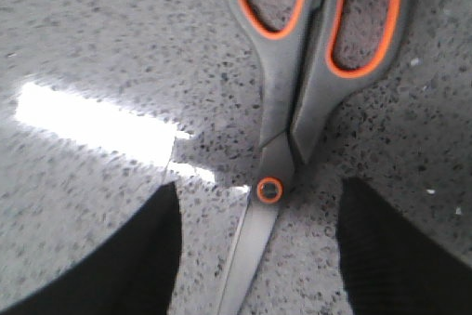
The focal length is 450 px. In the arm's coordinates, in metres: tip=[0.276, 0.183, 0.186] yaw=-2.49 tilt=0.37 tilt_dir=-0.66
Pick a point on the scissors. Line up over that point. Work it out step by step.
Scissors: pixel (304, 84)
Going straight down, the gripper lands at: (281, 167)
Gap right in the picture ≈ 0.010 m
Gap up in the picture ≈ 0.035 m
Picture right, in the arm's axes = (cos(yaw), sin(yaw)) = (cos(-2.49), sin(-2.49)) = (-0.795, -0.606)
Picture up, in the arm's axes = (-sin(yaw), cos(yaw)) = (0.606, -0.795)
Move = gap right × picture right + gap up × picture up = 0.010 × (-0.795, -0.606) + 0.035 × (0.606, -0.795) = (0.013, -0.034) m
Target = tip + move = (0.276, 0.183) + (0.013, -0.034) = (0.289, 0.149) m
Length of the move = √(0.013² + (-0.034)²) = 0.036 m
Lined up to begin with (within 0.02 m)? 0.036 ≥ 0.02, so no
